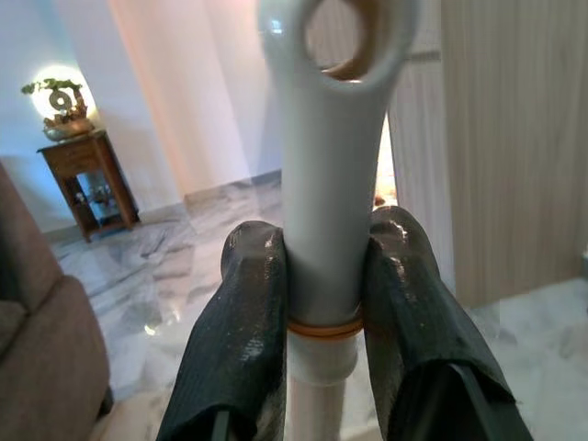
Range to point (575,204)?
1069 millimeters
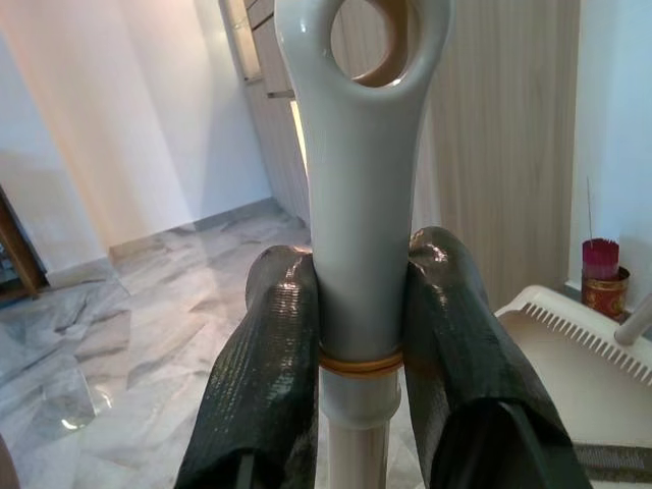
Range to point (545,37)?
931 millimeters
